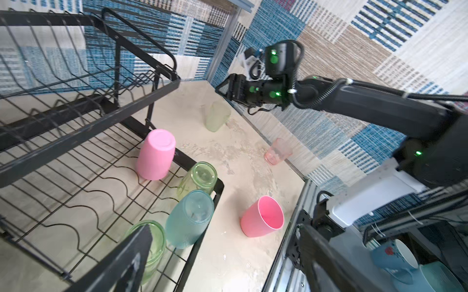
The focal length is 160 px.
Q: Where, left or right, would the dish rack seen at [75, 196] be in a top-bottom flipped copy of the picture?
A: left
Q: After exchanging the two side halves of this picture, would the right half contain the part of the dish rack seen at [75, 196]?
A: yes
